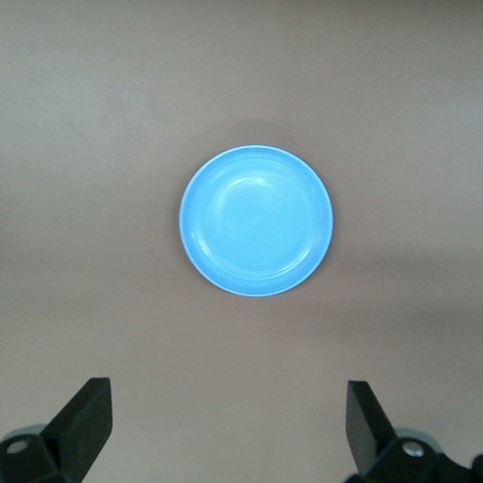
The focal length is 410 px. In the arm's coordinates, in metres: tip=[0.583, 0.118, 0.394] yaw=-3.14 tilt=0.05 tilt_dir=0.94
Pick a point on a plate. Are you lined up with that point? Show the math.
Plate: at (255, 209)
Going straight down, the gripper lands at: (256, 241)
Error right in the image ≈ 0.000 m
Error up in the image ≈ 0.044 m
Image right, in the arm's axes = (cos(yaw), sin(yaw)) = (cos(-3.14), sin(-3.14)) = (-1.000, -0.002)
Image up, in the arm's axes = (-sin(yaw), cos(yaw)) = (0.002, -1.000)
Move = error right * image right + error up * image up = 0.000 * (-1.000, -0.002) + 0.044 * (0.002, -1.000) = (0.000, -0.044) m
New position = tip + move = (0.583, 0.118) + (0.000, -0.044) = (0.583, 0.074) m
Length of the move = sqrt(0.000^2 + (-0.044)^2) = 0.044 m
Lined up (within 0.02 m)? 0.044 >= 0.02, so no
